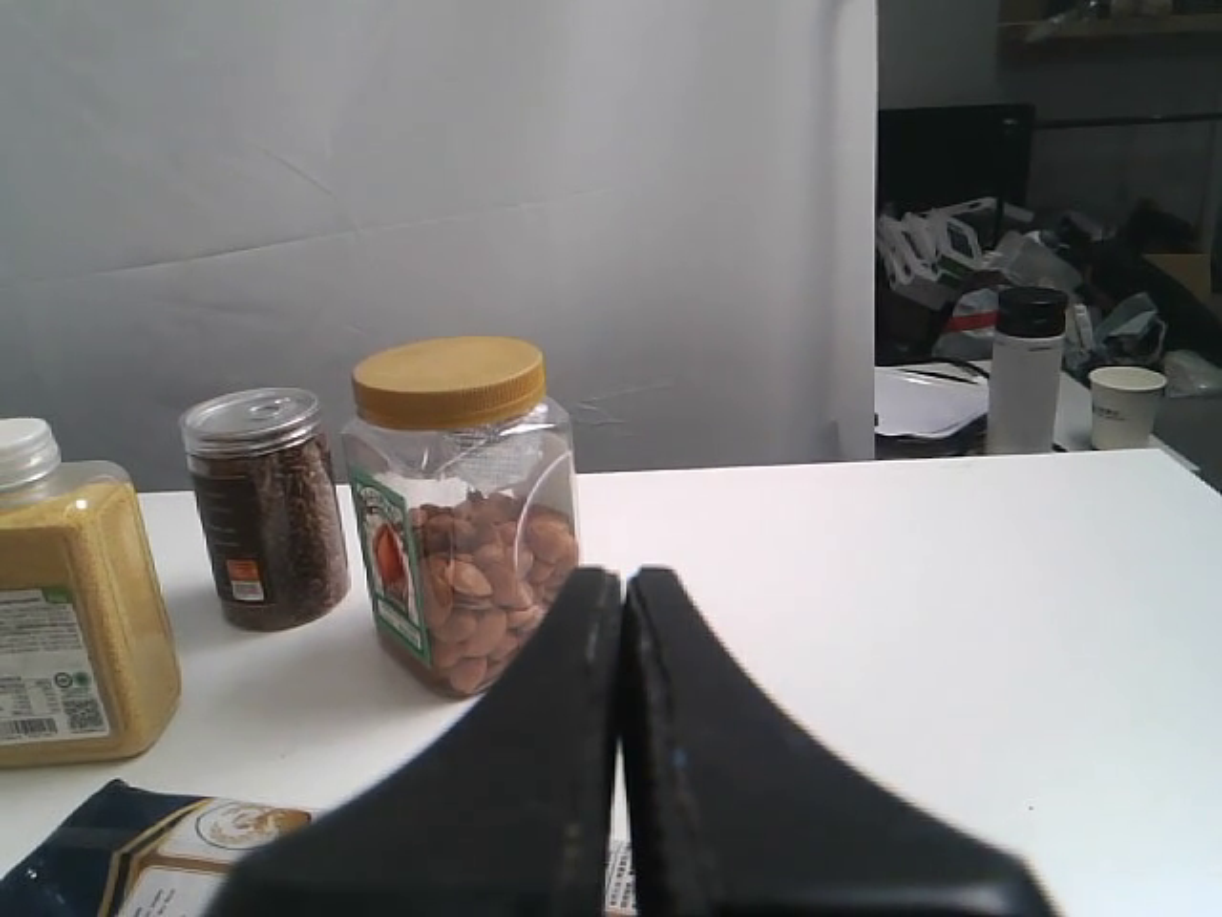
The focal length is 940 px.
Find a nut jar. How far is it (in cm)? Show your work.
Position in the image: (455, 440)
Edges: (360, 533), (573, 496)
Size in the image = √((573 − 360)² + (533 − 496)²) = 216 px
Real size ≈ 11.1 cm
Depth = focal length × real size ÷ size in the image = 940 × 11.1 ÷ 216 = 48.3 cm
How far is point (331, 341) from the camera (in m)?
0.96
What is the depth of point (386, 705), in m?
0.47
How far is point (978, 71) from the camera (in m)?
3.32
